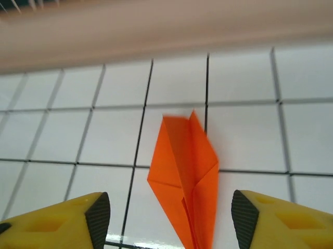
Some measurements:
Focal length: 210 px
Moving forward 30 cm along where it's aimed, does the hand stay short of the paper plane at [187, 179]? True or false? False.
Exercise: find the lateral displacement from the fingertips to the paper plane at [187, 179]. Right by 2.3 cm.
